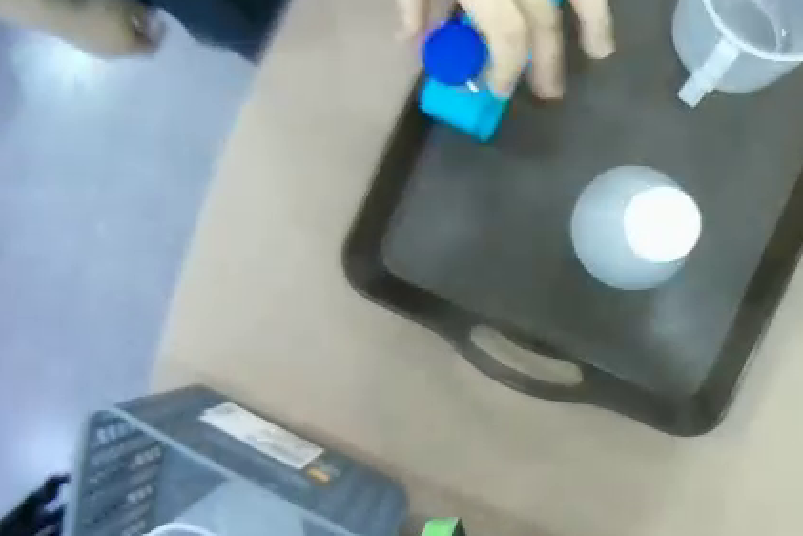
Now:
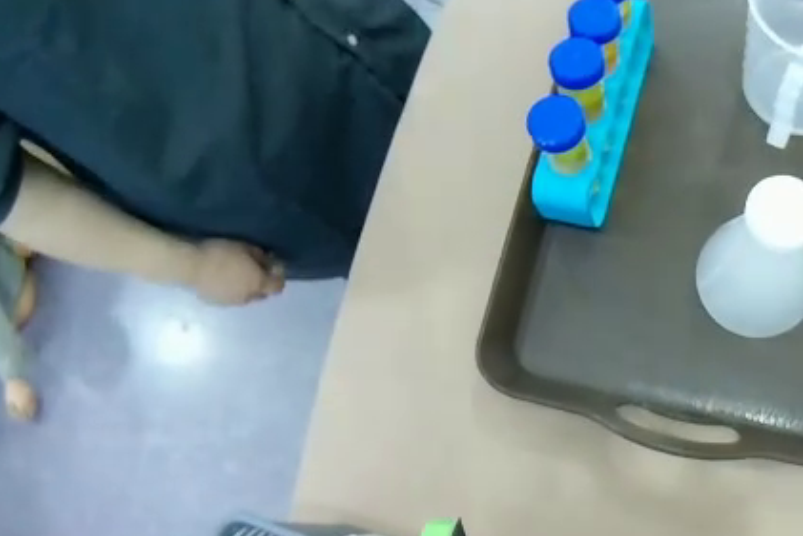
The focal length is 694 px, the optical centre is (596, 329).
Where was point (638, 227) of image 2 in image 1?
[526, 148]
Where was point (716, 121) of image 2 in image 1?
[635, 50]
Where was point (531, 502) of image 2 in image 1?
[377, 397]
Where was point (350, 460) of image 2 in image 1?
[212, 329]
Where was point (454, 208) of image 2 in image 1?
[345, 87]
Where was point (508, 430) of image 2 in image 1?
[364, 325]
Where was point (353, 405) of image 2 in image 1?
[220, 275]
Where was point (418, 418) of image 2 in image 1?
[280, 299]
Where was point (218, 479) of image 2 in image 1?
[90, 244]
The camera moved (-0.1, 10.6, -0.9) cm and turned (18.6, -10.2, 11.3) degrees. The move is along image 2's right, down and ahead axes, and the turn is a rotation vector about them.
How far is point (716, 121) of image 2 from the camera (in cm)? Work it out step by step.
Match in image 1: (635, 50)
Lens distortion: too large to triangulate
Depth by eye: about 50.2 cm
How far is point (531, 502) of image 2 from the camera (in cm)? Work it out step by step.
Match in image 1: (377, 397)
Lens distortion: small
Corrected for the turn = (377, 397) rotated by (-18.6, 10.2, -11.3) degrees = (534, 666)
Disparity in y = 666 - 502 = 164 px
Pixels from centre = 666 - 329 = 337 px
Depth = (focal length * move down - pixels from centre * move ahead) / disparity = (694 * 10.6 - 337 * (-0.9)) / 164 = (7356.4 - (-303.3)) / 164 = 7659.7 / 164 = 46.7 cm
